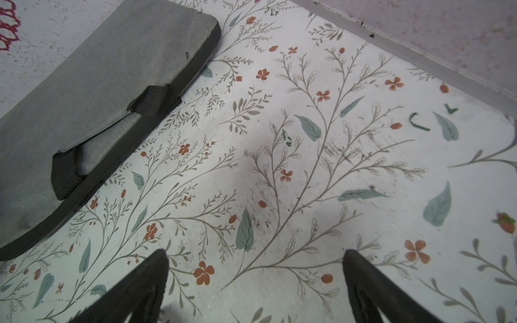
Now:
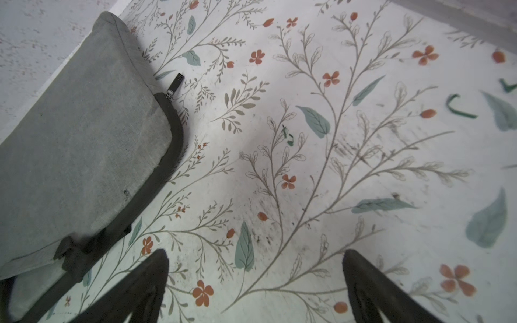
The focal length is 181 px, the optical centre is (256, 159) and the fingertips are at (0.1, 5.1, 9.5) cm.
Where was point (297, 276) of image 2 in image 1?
[291, 253]
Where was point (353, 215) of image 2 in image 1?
[339, 202]
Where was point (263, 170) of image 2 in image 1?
[264, 166]
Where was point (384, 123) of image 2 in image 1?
[363, 131]
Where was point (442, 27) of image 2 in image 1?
[405, 65]
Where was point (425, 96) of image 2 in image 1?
[394, 113]
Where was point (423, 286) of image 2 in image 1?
[392, 257]
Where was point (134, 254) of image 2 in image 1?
[137, 240]
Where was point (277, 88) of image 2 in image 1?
[279, 100]
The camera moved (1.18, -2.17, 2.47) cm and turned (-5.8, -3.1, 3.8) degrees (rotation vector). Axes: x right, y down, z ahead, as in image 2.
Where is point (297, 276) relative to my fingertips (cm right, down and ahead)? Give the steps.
In image 1: (291, 253)
Lens distortion: small
With the camera's turn undone = (291, 253) rotated by (5.8, 3.1, -3.8) degrees = (305, 229)
Shift in y = 229 − 276 = -47 px
Pixels from centre = 229 − 159 = 70 px
Depth = (focal length × move down − pixels from centre × move ahead) / shift = (181 × (-2.17) − 70 × 2.47) / (-47) = (-392.77 − 172.9) / (-47) = -565.67 / (-47) = 12.0 cm
Right of the camera ≈ 2.8 cm
Down from the camera ≈ 7.2 cm
From the fingertips = (right, down, depth) − fingertips = (2.8, 7.2, 12.0) − (0.1, 5.1, 9.5) = (2.7, 2.1, 2.5) cm
Would closing now pinch that exact spot? no
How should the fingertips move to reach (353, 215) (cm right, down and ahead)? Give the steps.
In image 1: (339, 202)
Lens distortion: small
With the camera's turn undone = (339, 202) rotated by (5.8, 3.1, -3.8) degrees = (352, 178)
Shift in y = 178 − 215 = -37 px
Pixels from centre = 178 − 159 = 19 px
Depth = (focal length × move down − pixels from centre × move ahead) / shift = (181 × (-2.17) − 19 × 2.47) / (-37) = (-392.77 − 46.93) / (-37) = -439.7 / (-37) = 11.9 cm
Right of the camera ≈ 6.4 cm
Down from the camera ≈ 3.5 cm
From the fingertips = (right, down, depth) − fingertips = (6.4, 3.5, 11.9) − (0.1, 5.1, 9.5) = (6.3, -1.6, 2.4) cm
Would closing now pinch that exact spot? no
